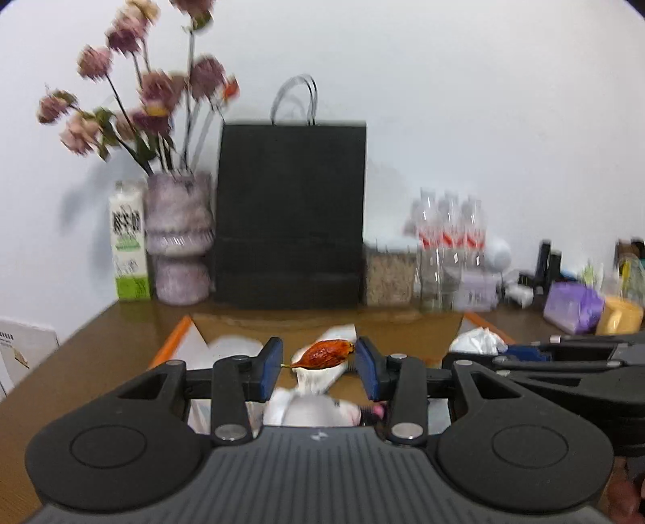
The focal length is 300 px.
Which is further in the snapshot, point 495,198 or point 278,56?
point 495,198

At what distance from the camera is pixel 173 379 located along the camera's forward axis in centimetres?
8.1

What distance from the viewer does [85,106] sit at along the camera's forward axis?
0.480 metres

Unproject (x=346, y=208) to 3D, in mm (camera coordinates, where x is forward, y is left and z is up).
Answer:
(496, -43, 101)

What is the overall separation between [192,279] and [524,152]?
0.832m

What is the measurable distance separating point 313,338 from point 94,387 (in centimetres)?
26.5

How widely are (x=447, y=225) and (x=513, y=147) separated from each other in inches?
12.06

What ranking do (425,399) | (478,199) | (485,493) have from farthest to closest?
(478,199) > (425,399) > (485,493)

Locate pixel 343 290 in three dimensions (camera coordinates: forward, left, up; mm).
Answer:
(525, -41, -37)

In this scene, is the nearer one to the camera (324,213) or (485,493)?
(485,493)

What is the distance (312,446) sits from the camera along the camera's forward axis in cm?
5.5

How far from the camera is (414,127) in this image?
22.67 inches

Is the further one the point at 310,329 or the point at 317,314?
the point at 317,314

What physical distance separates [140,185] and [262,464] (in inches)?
23.16

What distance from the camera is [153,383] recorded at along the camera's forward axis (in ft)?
0.265

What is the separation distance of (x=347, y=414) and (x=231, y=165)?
0.420 meters

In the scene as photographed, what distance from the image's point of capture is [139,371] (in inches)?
11.88

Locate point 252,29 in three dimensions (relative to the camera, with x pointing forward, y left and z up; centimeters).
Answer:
(48.7, 14.6, 52.1)

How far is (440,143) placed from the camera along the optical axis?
0.588 meters

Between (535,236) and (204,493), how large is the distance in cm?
88.3

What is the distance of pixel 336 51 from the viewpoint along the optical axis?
518 mm

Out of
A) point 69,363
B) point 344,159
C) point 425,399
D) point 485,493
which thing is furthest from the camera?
point 344,159

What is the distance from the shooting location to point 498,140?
1.951 ft
